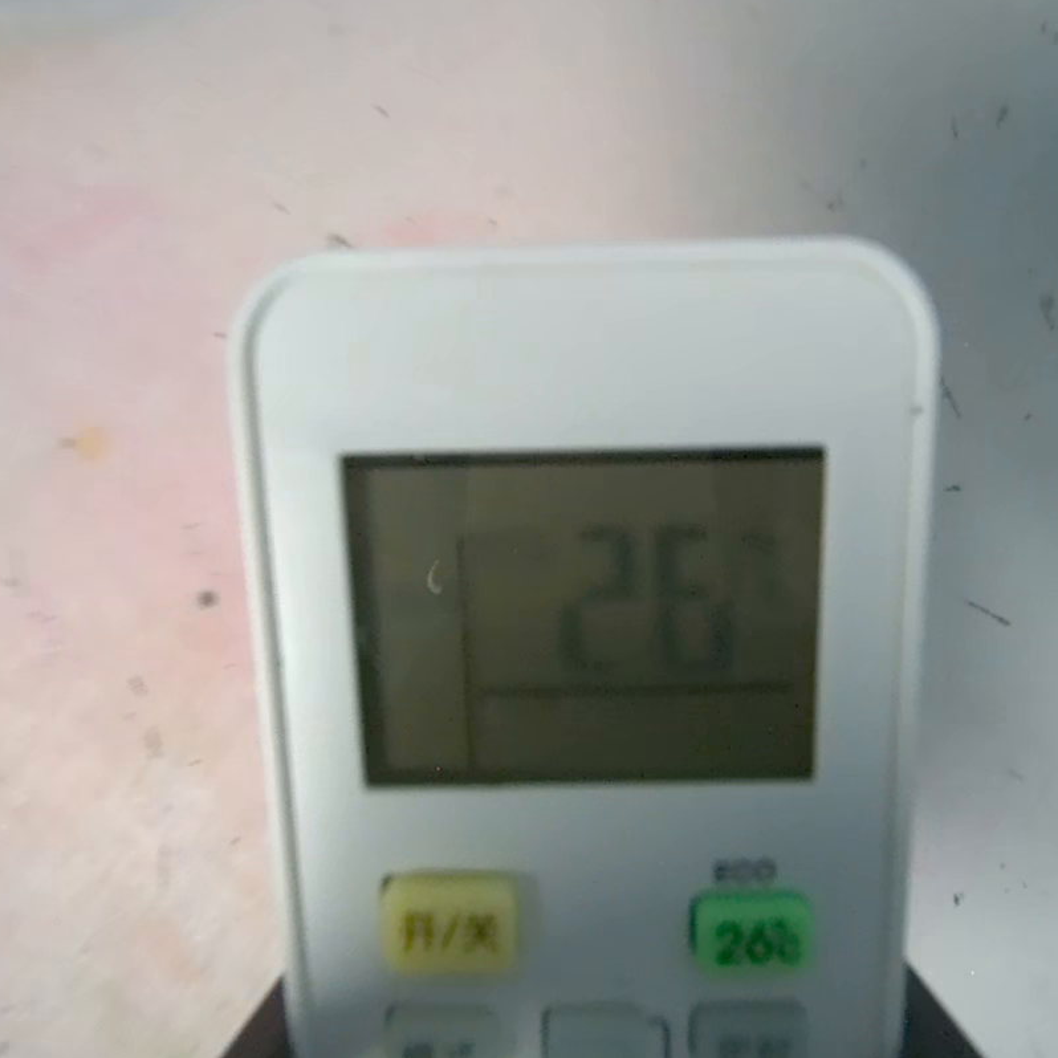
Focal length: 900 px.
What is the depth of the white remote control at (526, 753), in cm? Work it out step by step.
True span ≈ 5.2 cm
Opposite edges: (267, 760), (910, 745)
Span in pixels = √((910 - 267)² + (760 - 745)²) = 643 px
Depth = focal length × true span / span in pixels = 900 × 5.2 / 643 = 7.3 cm
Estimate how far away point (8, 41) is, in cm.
15.1
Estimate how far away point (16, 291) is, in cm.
15.6
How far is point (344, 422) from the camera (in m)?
0.069
